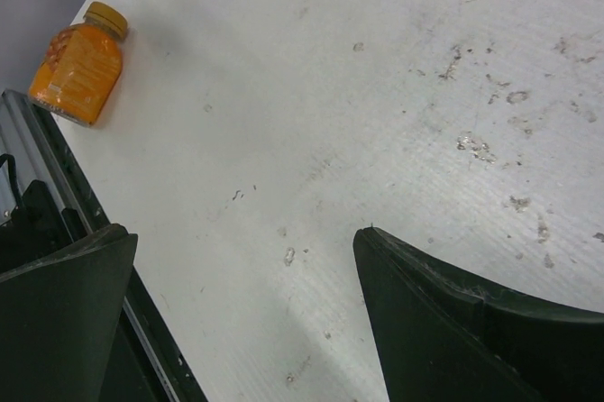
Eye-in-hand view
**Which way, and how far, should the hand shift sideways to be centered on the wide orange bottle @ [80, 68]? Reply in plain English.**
For the fingers to line up with the wide orange bottle @ [80, 68], the hand should shift 15.7 centimetres left.

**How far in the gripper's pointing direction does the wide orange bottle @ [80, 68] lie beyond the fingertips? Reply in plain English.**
The along-axis distance from the fingertips to the wide orange bottle @ [80, 68] works out to 23.7 centimetres.

